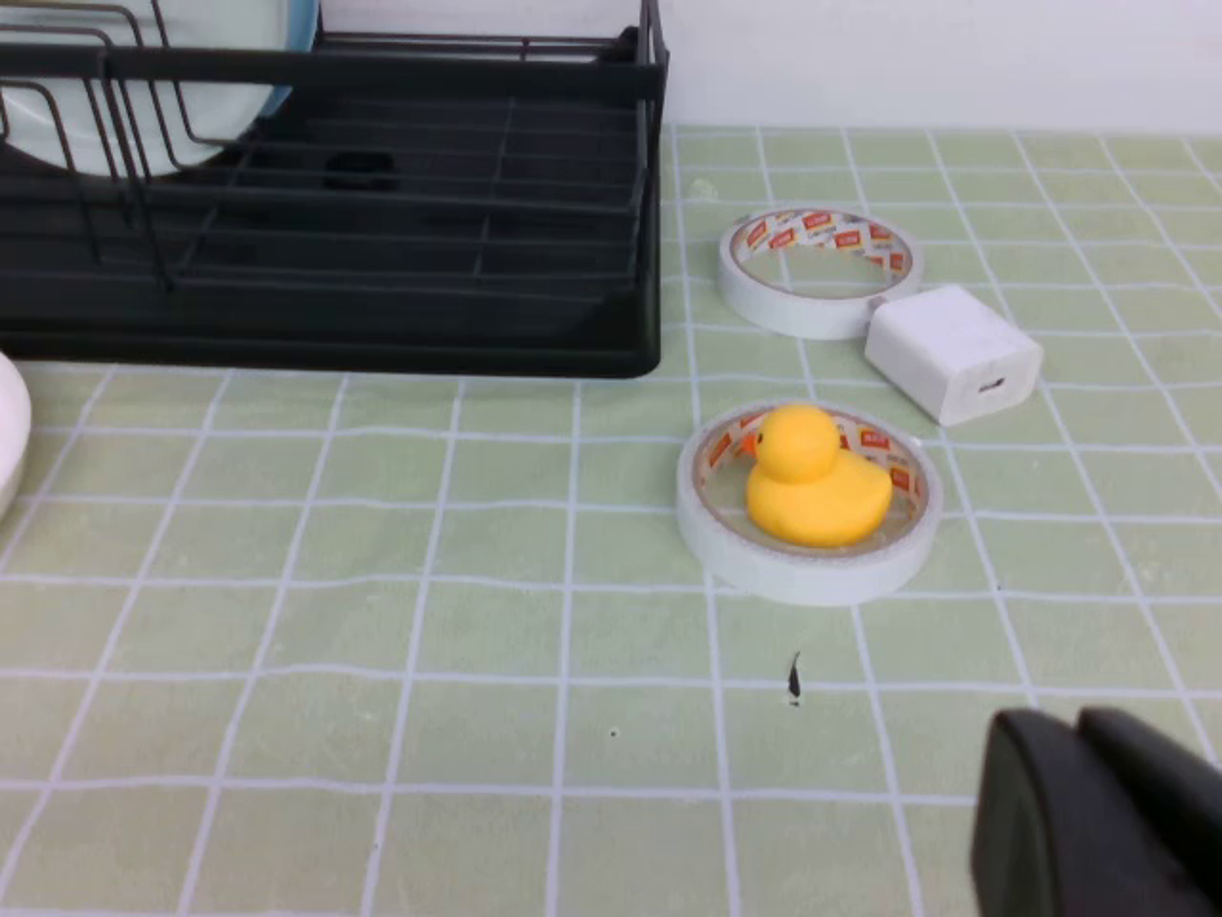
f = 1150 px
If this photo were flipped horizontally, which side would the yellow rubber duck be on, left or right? Left.
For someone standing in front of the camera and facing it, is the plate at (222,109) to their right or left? Right.
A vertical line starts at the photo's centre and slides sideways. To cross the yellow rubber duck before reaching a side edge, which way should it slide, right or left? Right.
